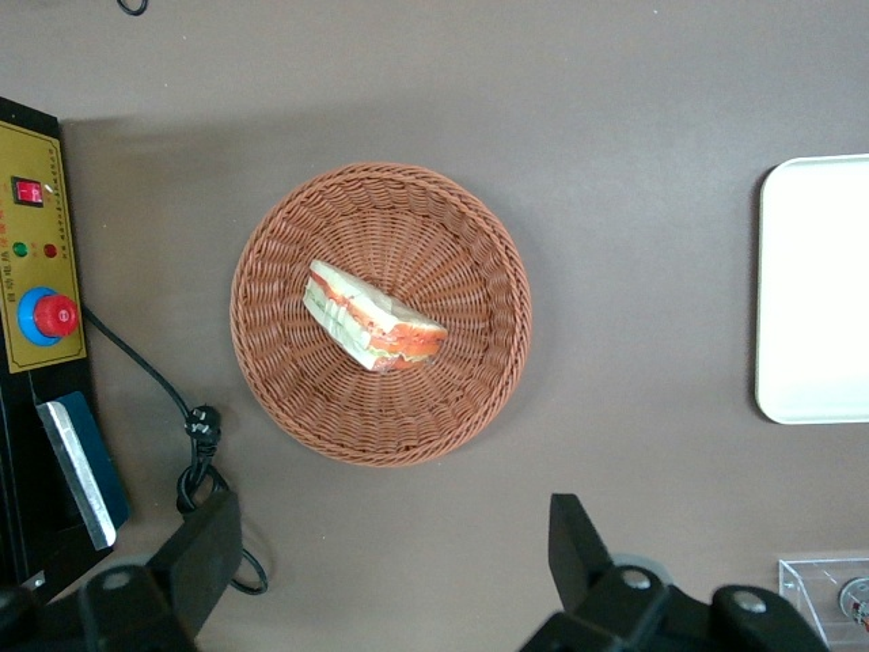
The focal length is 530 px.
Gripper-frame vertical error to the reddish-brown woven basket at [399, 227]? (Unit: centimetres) 9.6 up
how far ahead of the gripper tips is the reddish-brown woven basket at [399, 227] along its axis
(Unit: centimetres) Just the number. 39.4
